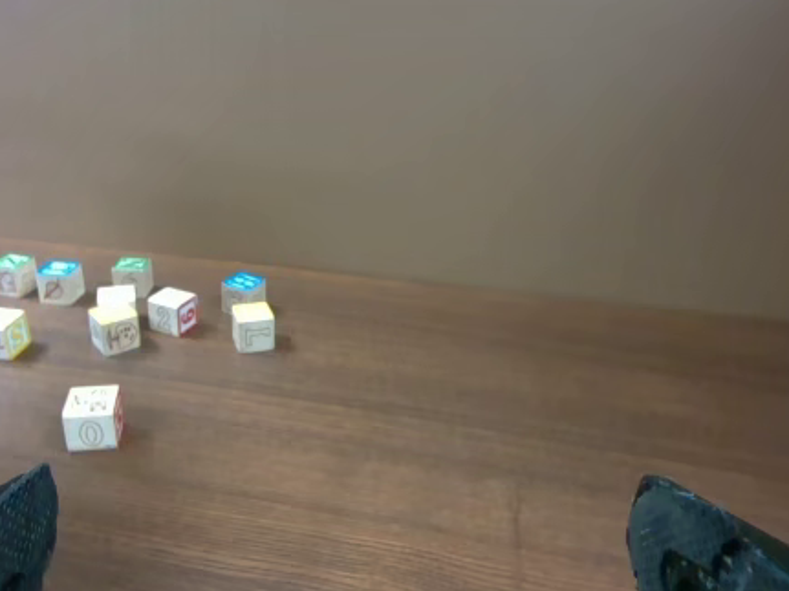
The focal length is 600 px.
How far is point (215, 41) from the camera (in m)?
0.57
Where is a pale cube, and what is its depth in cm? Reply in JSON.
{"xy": [90, 414], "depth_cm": 35.9}
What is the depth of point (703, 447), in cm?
40.7
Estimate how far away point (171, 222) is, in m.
0.65
